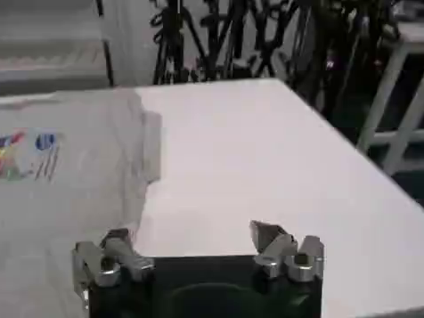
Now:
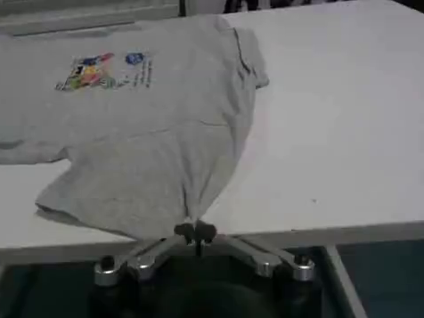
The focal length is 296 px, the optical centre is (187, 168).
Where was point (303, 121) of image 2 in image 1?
[189, 222]
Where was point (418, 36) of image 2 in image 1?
[293, 121]
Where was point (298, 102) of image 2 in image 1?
[188, 201]
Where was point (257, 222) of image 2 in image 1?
out of view
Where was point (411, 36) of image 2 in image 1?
[288, 121]
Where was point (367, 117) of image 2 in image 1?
[242, 213]
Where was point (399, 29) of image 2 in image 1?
[280, 114]
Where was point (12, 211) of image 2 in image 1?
out of view
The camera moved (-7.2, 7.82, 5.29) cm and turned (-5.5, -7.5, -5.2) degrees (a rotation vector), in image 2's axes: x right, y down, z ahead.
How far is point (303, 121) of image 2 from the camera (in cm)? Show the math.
Same point in image 1: (189, 222)
Lens distortion: small
With the camera's turn undone = (189, 222) rotated by (5.5, 7.5, 5.2) degrees = (224, 195)
Shift in x = 224 − 303 = -79 px
Pixels from centre = 224 − 187 = 37 px
Depth = (focal length × move right − pixels from centre × move ahead) ÷ shift = (296 × (-7.2) − 37 × 5.29) ÷ (-79) = (-2131.2 − 195.73) ÷ (-79) = -2326.93 ÷ (-79) = 29.5 cm
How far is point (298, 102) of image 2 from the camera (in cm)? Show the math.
Same point in image 1: (188, 201)
Lens distortion: small
With the camera's turn undone = (188, 201) rotated by (5.5, 7.5, 5.2) degrees = (225, 174)
Shift in x = 225 − 298 = -73 px
Pixels from centre = 225 − 187 = 38 px
Depth = (focal length × move right − pixels from centre × move ahead) ÷ shift = (296 × (-7.2) − 38 × 5.29) ÷ (-73) = (-2131.2 − 201.02) ÷ (-73) = -2332.22 ÷ (-73) = 31.9 cm
